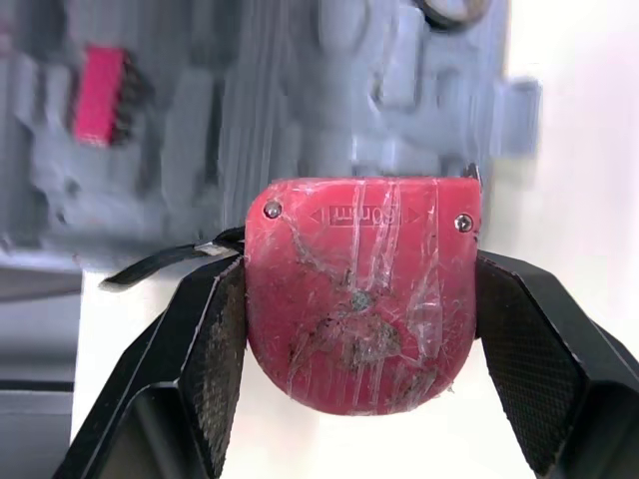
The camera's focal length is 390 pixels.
Which of the two, the red tape measure at (356, 297) or the surface at (51, 198), is further from the camera?
Answer: Measured from the camera, the farther of the red tape measure at (356, 297) and the surface at (51, 198) is the surface at (51, 198).
How much deeper does the surface at (297, 300) sit in the image than the surface at (146, 346)?
Answer: The surface at (297, 300) is more remote from the camera than the surface at (146, 346) by 2.7 cm.
How far is the surface at (477, 158) located from the red tape measure at (356, 297)?
Answer: The direct distance between the surface at (477, 158) and the red tape measure at (356, 297) works out to 15.4 cm.
nearer the camera? the surface at (158, 331) or the surface at (477, 158)
Answer: Of the surface at (158, 331) and the surface at (477, 158), nearest the camera position is the surface at (158, 331).
How far does the camera sit from the surface at (218, 273)?
Answer: The picture puts the surface at (218, 273) at a depth of 7.8 cm.
Between the surface at (218, 273) and the surface at (297, 300), what's the distance?
Answer: The distance of the surface at (218, 273) from the surface at (297, 300) is about 2.0 cm.
